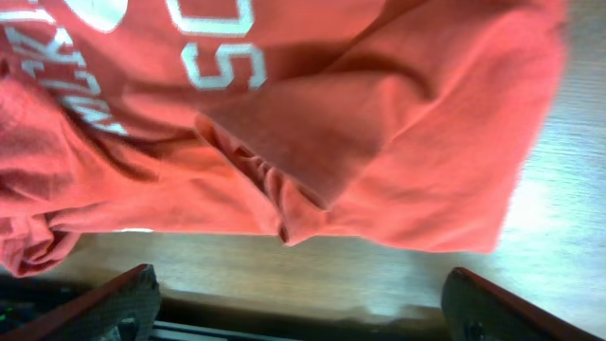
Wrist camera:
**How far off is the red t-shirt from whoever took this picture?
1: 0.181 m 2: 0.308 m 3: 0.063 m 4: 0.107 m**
1

